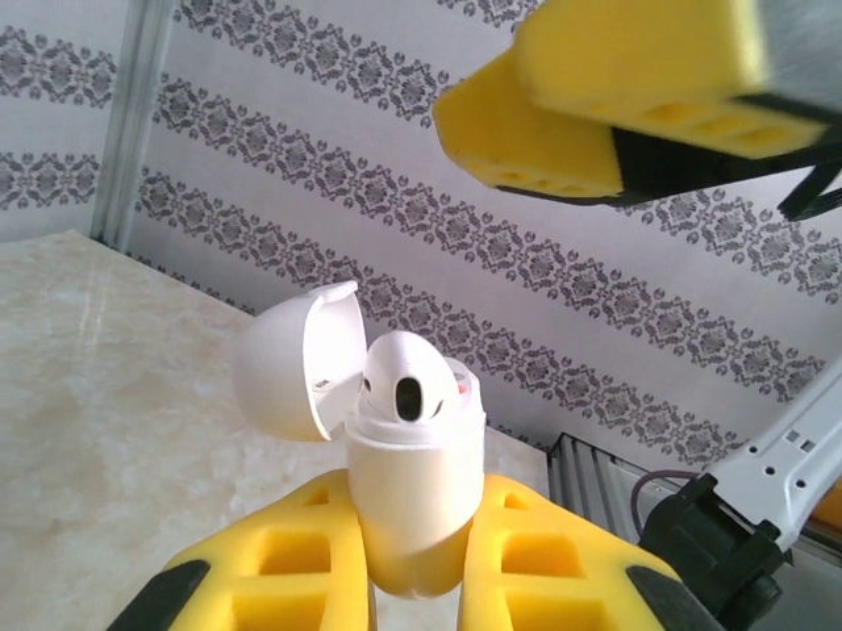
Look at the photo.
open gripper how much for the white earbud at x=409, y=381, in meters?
0.013 m, roughly.
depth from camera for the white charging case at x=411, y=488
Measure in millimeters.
Approximately 70 mm.
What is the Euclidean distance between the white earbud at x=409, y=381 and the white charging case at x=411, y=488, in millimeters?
Estimated: 14 mm.
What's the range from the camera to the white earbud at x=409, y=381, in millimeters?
That's 70 mm.
